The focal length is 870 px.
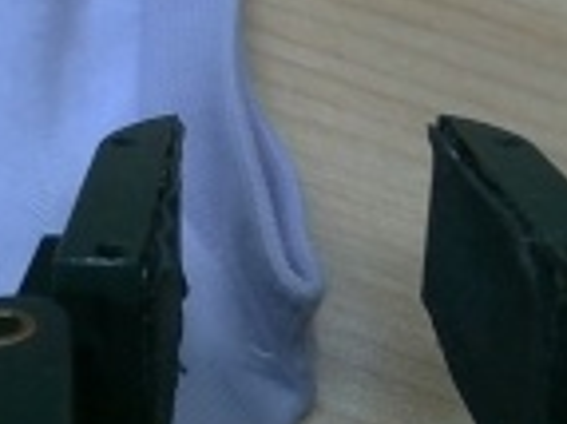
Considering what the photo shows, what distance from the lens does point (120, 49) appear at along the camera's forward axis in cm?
13.6

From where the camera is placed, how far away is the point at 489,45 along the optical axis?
5.51 inches

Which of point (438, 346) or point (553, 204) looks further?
point (438, 346)

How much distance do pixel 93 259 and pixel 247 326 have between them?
0.173ft

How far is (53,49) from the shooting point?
0.14m

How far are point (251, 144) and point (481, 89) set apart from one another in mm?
38

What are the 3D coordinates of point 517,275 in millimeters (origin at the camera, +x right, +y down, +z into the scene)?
(20, 5, 76)

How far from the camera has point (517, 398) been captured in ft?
0.26

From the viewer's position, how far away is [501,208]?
0.08 metres

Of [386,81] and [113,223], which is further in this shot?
[386,81]

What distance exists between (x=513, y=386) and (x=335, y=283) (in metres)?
0.05

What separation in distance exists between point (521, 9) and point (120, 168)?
0.09 metres

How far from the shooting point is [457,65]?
0.455 feet

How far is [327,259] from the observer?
127mm

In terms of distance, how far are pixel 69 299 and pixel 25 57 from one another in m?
0.07

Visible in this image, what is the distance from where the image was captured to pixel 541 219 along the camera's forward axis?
0.08 meters

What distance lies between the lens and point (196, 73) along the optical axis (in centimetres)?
13.3

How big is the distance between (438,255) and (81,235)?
40 mm

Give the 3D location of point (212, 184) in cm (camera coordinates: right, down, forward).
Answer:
(-1.1, -0.4, 12.7)

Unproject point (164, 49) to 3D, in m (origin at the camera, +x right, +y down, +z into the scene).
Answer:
(-0.019, -0.026, 0.135)
